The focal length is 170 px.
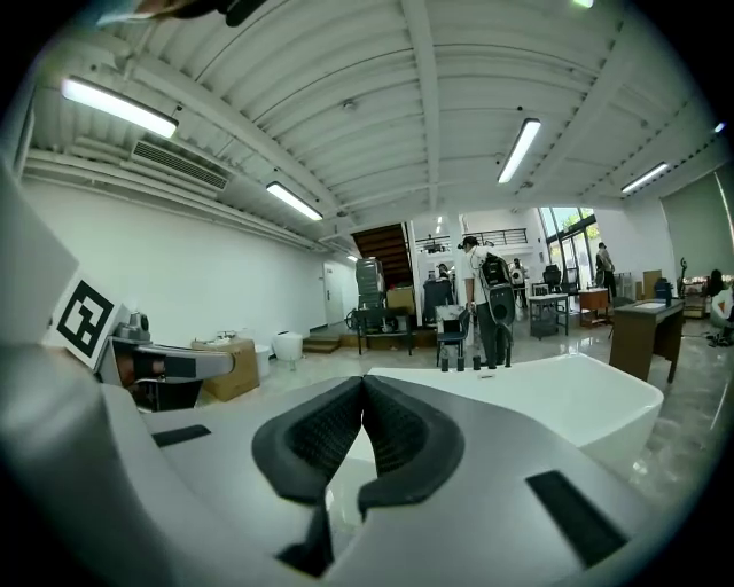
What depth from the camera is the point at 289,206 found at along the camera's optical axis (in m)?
2.713

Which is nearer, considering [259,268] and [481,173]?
[481,173]

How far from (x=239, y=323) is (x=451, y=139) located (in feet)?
12.920

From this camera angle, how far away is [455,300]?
121.15 inches

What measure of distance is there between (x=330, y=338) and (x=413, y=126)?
3.861 meters

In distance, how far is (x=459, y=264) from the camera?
114.63 inches

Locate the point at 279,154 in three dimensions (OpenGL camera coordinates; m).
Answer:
(-0.986, 1.468, -1.539)

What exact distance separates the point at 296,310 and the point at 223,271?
1.817 m

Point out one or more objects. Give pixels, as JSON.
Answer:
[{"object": "bathtub", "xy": [552, 401]}, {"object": "person", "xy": [487, 299]}]

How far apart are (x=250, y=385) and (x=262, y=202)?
8.950 feet

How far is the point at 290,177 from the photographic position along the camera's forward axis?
2.019 metres

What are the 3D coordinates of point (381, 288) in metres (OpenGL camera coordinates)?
(0.322, -0.091, -3.738)

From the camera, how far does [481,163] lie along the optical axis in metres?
1.910

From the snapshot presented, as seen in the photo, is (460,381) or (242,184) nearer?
(460,381)

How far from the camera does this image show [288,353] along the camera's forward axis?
279.3 centimetres

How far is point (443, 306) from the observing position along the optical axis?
264.0cm

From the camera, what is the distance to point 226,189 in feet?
6.220

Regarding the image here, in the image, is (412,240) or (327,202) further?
(412,240)
